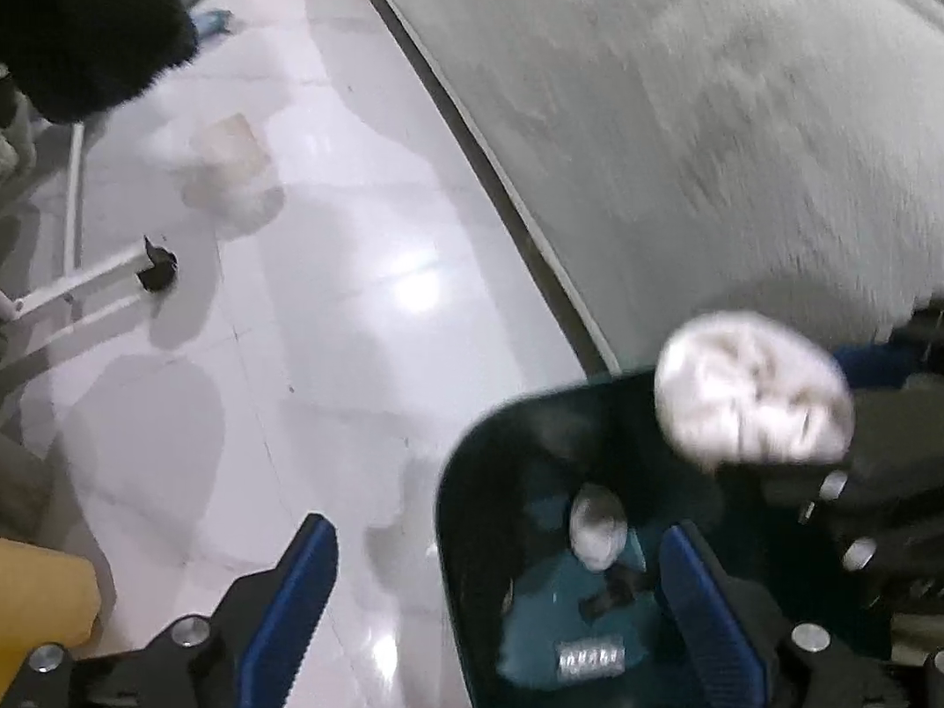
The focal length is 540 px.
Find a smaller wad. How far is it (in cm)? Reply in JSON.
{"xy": [596, 525], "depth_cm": 47.5}
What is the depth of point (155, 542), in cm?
43.8
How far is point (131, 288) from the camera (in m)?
0.527
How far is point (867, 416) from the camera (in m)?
0.226
